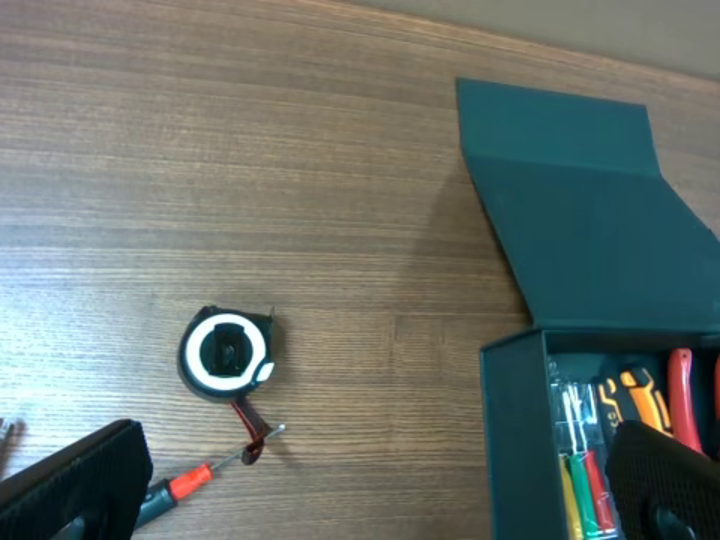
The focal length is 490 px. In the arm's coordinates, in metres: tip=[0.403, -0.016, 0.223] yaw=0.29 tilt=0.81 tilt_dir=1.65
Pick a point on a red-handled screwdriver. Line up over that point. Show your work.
Red-handled screwdriver: at (173, 488)
Spot straight below the gripper: (300, 438)
Offset right in the image ≈ -0.072 m
Offset up in the image ≈ -0.028 m
Image right, in the arm's axes = (cos(yaw), sin(yaw)) = (cos(0.29), sin(0.29)) = (0.958, 0.286)
Image up, in the arm's axes = (-sin(yaw), cos(yaw)) = (-0.286, 0.958)
Move = offset right * image right + offset up * image up = -0.072 * (0.958, 0.286) + (-0.028) * (-0.286, 0.958) = (-0.061, -0.047) m
Goal = tip + move = (0.403, -0.016) + (-0.061, -0.047) = (0.342, -0.063) m
Length of the move = sqrt((-0.061)^2 + (-0.047)^2) = 0.077 m
Lined up to begin with (within 0.02 m)? 0.077 >= 0.02, so no
